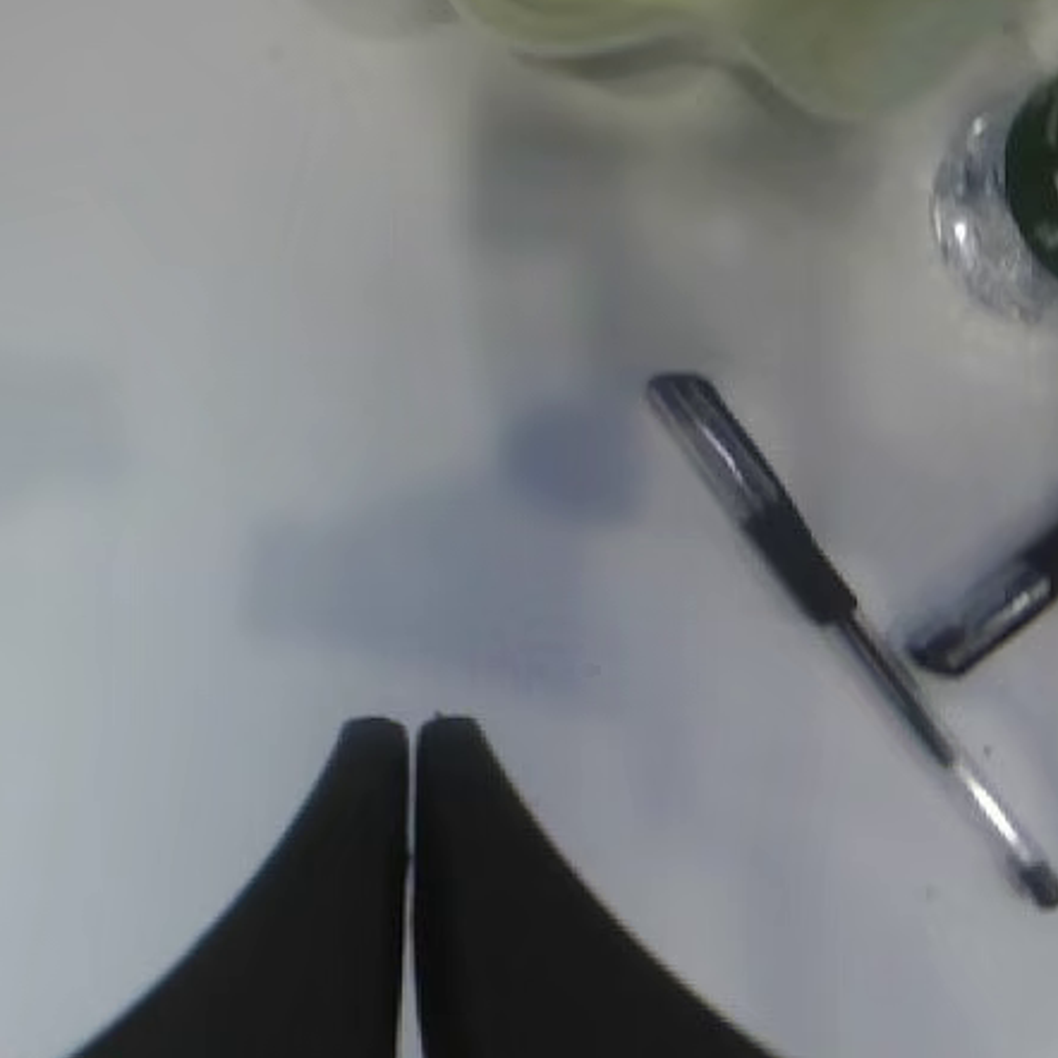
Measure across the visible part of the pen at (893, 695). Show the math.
True size ≈ 15.0 cm
Edge pixels: (667, 374), (1044, 908)
Size in the image = √((1044 - 667)² + (908 - 374)²) = 654 px
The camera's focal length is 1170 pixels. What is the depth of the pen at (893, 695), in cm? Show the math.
Depth = focal length · true size / size in the image = 1170 · 15.0 / 654 = 26.8 cm
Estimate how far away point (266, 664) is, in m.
0.24
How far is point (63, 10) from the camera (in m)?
0.25
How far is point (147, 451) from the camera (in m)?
0.24
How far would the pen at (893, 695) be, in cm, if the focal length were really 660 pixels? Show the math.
Depth = focal length · true size / size in the image = 660 · 15.0 / 654 = 15.1 cm
